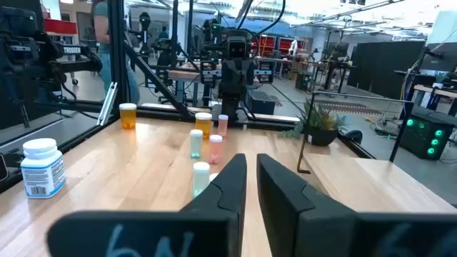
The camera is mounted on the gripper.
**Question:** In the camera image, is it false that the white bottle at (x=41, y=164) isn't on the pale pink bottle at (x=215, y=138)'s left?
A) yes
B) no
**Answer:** A)

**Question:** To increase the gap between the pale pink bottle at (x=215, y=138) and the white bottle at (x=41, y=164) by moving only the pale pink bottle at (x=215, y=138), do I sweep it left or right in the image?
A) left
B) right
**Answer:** B)

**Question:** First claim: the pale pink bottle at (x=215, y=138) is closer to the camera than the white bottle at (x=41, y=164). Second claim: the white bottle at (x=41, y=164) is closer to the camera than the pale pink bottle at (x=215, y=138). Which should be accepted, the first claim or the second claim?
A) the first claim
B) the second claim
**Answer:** B)

